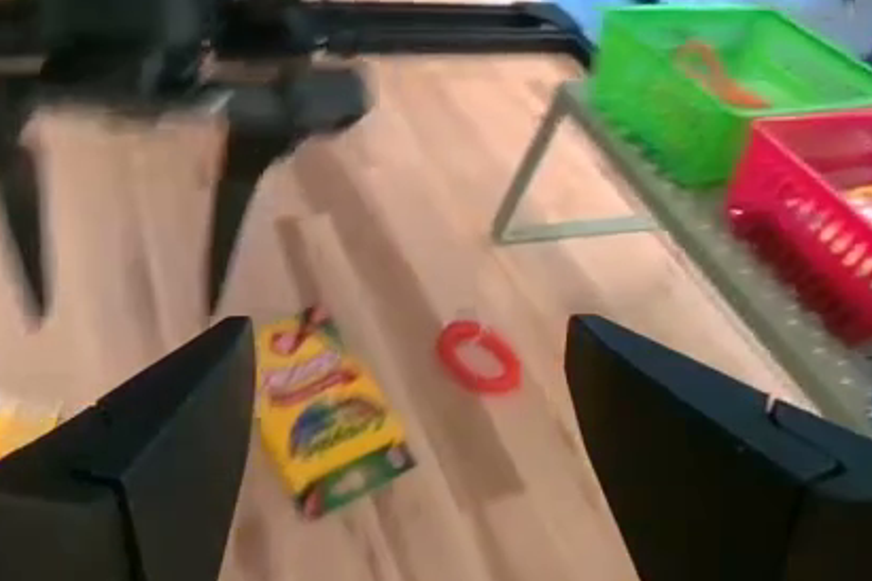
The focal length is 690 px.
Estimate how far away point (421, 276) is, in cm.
47.8
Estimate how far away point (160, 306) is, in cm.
41.6
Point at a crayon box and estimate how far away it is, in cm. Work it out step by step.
Position in the image: (319, 403)
Edges: (267, 324), (365, 493)
Size in the image = sqrt((365 - 267)**2 + (493 - 324)**2) = 195 px
Actual size ~ 11.1 cm
Depth = focal length * actual size / size in the image = 690 * 11.1 / 195 = 39.3 cm
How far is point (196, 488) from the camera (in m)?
0.076
